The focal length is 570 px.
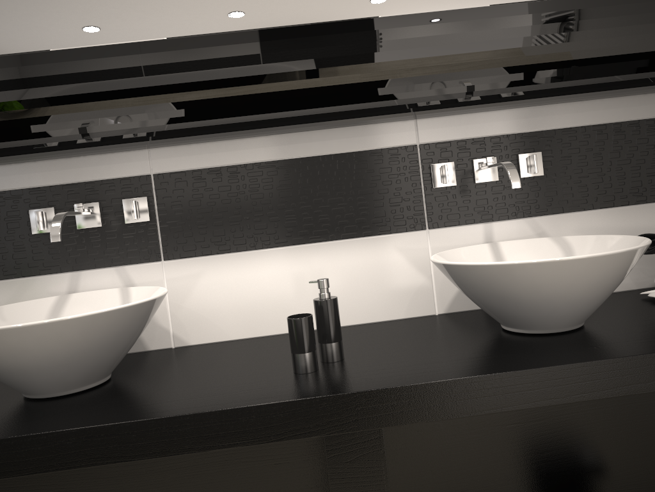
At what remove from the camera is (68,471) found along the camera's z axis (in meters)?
1.63

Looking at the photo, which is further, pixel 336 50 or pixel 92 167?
pixel 92 167

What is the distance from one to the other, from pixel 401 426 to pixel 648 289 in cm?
94

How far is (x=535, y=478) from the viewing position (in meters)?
1.69

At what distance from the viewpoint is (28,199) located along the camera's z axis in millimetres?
1781

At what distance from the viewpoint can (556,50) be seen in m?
1.61

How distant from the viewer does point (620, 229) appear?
187cm

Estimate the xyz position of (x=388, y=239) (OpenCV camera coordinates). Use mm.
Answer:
(198, 41, 1839)

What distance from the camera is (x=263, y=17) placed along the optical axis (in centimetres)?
154

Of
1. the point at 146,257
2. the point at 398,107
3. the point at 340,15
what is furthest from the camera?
the point at 146,257

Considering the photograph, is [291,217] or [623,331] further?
[291,217]

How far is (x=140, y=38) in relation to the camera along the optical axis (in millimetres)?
1528

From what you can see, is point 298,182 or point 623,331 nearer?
point 623,331

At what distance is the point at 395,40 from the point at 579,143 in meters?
0.74

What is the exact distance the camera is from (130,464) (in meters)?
1.63

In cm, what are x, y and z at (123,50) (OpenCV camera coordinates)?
(-55, -48, 153)

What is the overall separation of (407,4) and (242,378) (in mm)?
1082

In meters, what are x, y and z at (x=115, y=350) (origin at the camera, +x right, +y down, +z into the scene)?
(-0.52, 0.30, 1.40)

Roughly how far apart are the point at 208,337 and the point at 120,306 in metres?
0.53

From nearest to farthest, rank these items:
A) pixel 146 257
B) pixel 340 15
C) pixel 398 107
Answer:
1. pixel 340 15
2. pixel 398 107
3. pixel 146 257

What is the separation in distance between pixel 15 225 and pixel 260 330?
0.84 m

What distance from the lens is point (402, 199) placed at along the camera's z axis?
1836mm

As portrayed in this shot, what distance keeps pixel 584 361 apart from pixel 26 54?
1.58 meters
